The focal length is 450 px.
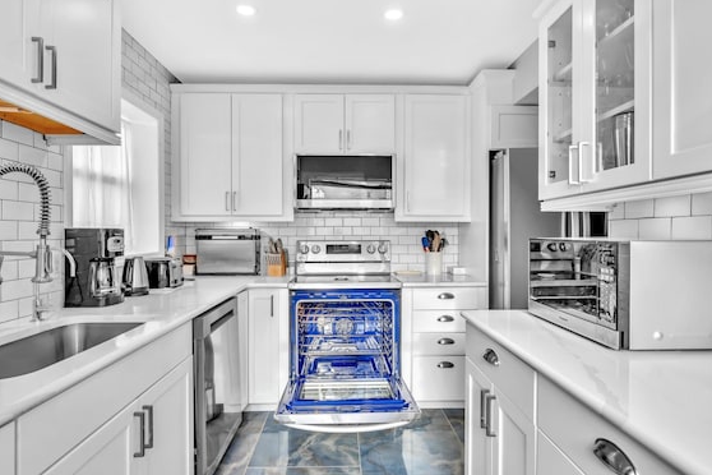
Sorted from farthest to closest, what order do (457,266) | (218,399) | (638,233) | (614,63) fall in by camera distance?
1. (457,266)
2. (218,399)
3. (638,233)
4. (614,63)

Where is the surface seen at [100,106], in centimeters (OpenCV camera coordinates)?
(-101, -52, 178)

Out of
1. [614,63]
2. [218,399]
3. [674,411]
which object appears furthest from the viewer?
[218,399]

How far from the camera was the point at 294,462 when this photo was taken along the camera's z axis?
95.8 inches

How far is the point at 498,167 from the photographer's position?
3.16 m

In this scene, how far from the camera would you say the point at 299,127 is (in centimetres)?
344

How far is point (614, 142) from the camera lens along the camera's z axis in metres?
1.50

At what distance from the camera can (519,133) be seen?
129 inches

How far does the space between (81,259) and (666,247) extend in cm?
230

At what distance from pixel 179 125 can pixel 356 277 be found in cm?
177

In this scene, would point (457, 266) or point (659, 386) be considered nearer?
point (659, 386)

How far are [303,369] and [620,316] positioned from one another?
88.8 inches

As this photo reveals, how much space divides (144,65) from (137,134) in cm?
47

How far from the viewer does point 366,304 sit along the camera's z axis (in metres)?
3.25

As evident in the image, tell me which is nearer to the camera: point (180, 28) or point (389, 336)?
point (180, 28)

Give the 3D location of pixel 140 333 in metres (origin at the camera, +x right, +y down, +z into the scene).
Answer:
(-0.72, 0.32, 1.50)

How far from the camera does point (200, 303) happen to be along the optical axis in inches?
85.9

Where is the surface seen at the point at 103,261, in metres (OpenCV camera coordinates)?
(-1.18, 0.11, 2.09)

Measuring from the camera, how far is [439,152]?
3507 millimetres

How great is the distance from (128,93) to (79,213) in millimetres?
779

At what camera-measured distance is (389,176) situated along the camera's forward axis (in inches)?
136

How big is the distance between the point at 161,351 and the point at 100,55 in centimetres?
119

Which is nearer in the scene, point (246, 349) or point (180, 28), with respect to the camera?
point (180, 28)
